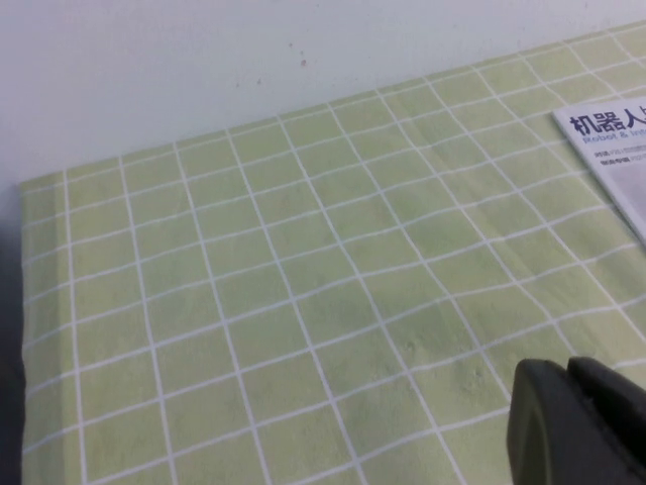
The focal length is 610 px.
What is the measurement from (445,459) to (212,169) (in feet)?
1.05

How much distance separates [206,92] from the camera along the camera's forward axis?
55.1 cm

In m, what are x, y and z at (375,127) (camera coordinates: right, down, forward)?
(0.052, -0.114, 0.563)

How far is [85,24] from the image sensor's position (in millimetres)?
473

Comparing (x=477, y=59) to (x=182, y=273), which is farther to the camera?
(x=477, y=59)

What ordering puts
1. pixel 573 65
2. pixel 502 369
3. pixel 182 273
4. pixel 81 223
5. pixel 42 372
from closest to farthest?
pixel 502 369
pixel 42 372
pixel 182 273
pixel 81 223
pixel 573 65

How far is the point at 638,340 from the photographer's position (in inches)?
15.01

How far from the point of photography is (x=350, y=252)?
0.46 m

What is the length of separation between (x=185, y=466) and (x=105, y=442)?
5.4 cm

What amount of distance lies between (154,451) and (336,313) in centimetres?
14.3

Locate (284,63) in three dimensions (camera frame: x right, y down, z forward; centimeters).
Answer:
(-3.2, -17.1, 55.5)

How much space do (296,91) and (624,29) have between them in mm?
355

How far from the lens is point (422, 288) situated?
0.43 meters

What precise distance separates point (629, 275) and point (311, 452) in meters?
0.24

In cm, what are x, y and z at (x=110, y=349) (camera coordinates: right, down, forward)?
(-14.1, 6.6, 41.5)

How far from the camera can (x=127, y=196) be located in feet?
1.73

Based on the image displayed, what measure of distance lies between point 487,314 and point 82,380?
10.56 inches

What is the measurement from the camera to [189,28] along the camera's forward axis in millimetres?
503

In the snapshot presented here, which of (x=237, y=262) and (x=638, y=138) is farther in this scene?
(x=638, y=138)

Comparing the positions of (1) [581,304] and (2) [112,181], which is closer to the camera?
(1) [581,304]

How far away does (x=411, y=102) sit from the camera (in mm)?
586

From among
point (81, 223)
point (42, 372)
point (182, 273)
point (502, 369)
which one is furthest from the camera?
point (81, 223)

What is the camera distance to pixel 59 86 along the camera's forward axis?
1.647 ft
